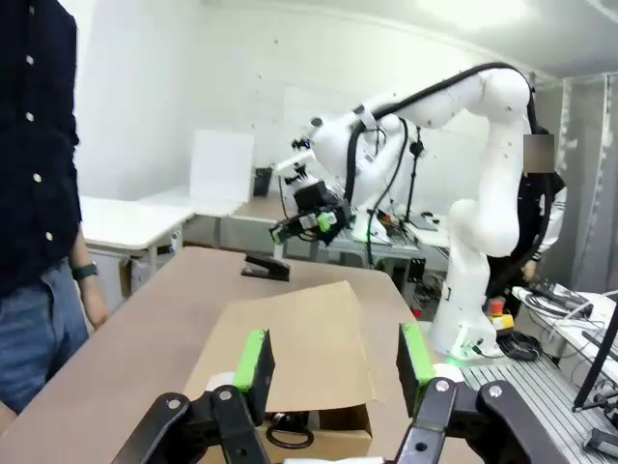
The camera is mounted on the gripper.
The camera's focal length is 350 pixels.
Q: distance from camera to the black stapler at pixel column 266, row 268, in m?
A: 0.83 meters
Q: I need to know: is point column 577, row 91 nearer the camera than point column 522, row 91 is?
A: No
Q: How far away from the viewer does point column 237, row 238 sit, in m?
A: 3.20 meters
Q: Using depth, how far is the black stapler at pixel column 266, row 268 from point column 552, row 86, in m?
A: 3.55 meters
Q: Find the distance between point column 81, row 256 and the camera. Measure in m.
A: 0.62 meters
